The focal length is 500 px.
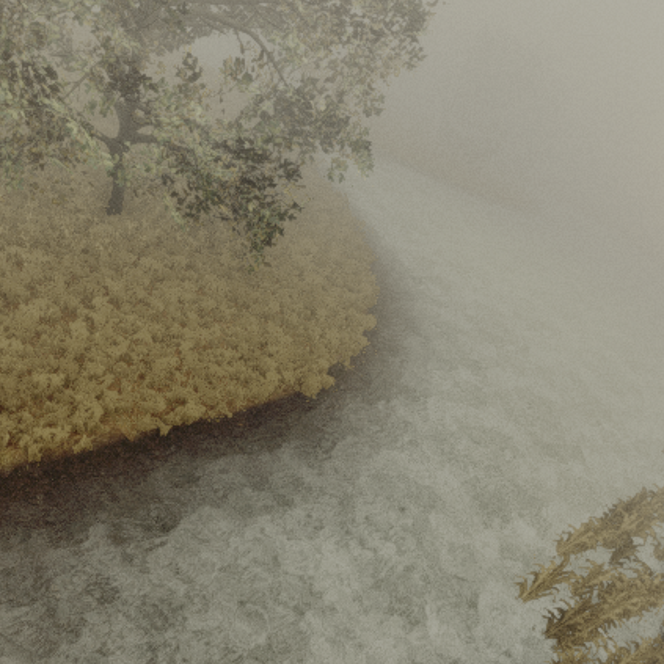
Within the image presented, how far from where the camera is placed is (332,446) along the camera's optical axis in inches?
527

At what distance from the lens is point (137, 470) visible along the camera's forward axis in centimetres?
1015

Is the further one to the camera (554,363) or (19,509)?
(554,363)

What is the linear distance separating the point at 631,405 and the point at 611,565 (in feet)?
42.3

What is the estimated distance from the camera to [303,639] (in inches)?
352

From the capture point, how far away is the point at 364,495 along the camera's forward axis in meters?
12.6

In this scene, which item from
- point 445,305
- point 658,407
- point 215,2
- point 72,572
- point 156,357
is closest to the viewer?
point 72,572

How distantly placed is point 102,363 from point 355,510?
7.08 meters

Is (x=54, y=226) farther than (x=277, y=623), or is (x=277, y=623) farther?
(x=54, y=226)

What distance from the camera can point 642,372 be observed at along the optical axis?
3022 centimetres

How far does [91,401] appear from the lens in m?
10.7

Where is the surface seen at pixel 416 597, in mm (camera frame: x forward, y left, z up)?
(10809, -1868, -5927)

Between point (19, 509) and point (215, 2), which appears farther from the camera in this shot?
point (215, 2)

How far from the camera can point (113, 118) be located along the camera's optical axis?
24.5 m

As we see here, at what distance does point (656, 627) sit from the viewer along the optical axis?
13326 millimetres

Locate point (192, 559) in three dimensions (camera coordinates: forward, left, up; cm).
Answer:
(920, 271, -441)

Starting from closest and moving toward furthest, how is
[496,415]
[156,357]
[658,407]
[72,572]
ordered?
[72,572] → [156,357] → [496,415] → [658,407]

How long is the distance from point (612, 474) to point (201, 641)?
1681 cm

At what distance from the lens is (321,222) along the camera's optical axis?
25.1 meters
